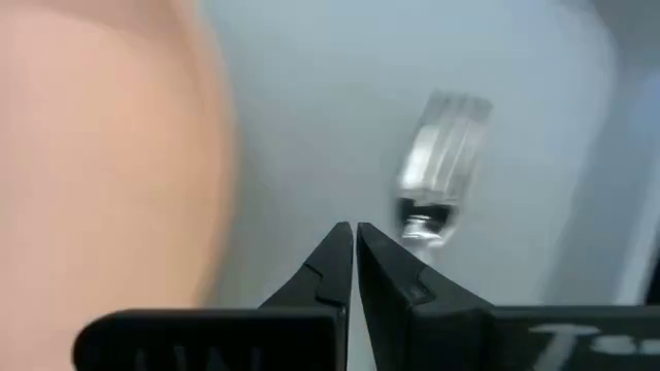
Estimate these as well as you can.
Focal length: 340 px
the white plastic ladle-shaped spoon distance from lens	Not in the image.
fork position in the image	(438, 169)
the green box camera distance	Not in this picture.
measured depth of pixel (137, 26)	16 centimeters.
